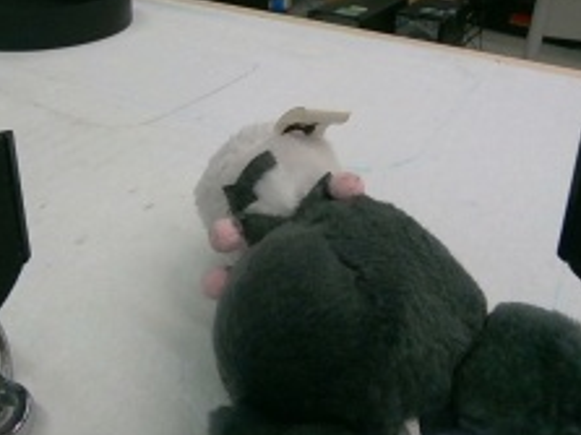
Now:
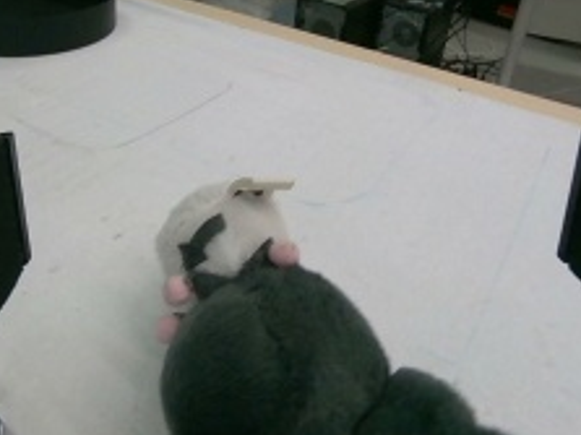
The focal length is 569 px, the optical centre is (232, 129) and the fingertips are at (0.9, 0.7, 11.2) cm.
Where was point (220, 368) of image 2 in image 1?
[288, 304]
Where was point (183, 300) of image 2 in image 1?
[233, 246]
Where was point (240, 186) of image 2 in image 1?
[292, 118]
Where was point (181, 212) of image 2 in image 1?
[222, 155]
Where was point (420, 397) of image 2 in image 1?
[534, 329]
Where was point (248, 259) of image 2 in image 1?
[306, 195]
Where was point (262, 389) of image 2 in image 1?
[342, 322]
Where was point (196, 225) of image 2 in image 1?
[242, 165]
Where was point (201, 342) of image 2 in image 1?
[263, 278]
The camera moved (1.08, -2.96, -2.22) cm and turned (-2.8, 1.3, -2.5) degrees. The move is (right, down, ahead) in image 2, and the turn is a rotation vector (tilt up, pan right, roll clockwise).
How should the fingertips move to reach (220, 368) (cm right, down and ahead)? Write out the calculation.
Match in image 1: (288, 304)
Lens distortion: small
With the camera's turn undone = (288, 304) rotated by (2.8, -1.3, 2.5) degrees = (267, 276)
Shift in y = 276 − 368 = -92 px
Pixels from centre = 276 − 129 = 147 px
Depth = (focal length × move down − pixels from centre × move ahead) ÷ shift = (569 × (-2.96) − 147 × (-2.22)) ÷ (-92) = (-1684.24 − (-326.34)) ÷ (-92) = -1357.9 ÷ (-92) = 14.8 cm
Right of the camera = (x − centre x) × depth ÷ focal length = (220 − 232) × 14.8 ÷ 569 = -0.3 cm
Down from the camera = (y − centre y) × depth ÷ focal length = (368 − 129) × 14.8 ÷ 569 = 6.2 cm
From the fingertips = (right, down, depth) − fingertips = (-0.3, 6.2, 14.8) − (0.9, 0.7, 11.2) = (-1.2, 5.5, 3.6) cm
Is that point where the fingertips would close? no
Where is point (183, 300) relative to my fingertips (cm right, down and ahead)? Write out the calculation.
Match in image 1: (233, 246)
Lens distortion: small
With the camera's turn undone = (233, 246) rotated by (2.8, -1.3, 2.5) degrees = (216, 217)
Shift in y = 217 − 300 = -83 px
Pixels from centre = 217 − 129 = 88 px
Depth = (focal length × move down − pixels from centre × move ahead) ÷ shift = (569 × (-2.96) − 88 × (-2.22)) ÷ (-83) = (-1684.24 − (-195.36)) ÷ (-83) = -1488.88 ÷ (-83) = 17.9 cm
Right of the camera = (x − centre x) × depth ÷ focal length = (183 − 232) × 17.9 ÷ 569 = -1.5 cm
Down from the camera = (y − centre y) × depth ÷ focal length = (300 − 129) × 17.9 ÷ 569 = 5.4 cm
From the fingertips = (right, down, depth) − fingertips = (-1.5, 5.4, 17.9) − (0.9, 0.7, 11.2) = (-2.4, 4.7, 6.7) cm
Is that point where the fingertips would close? no
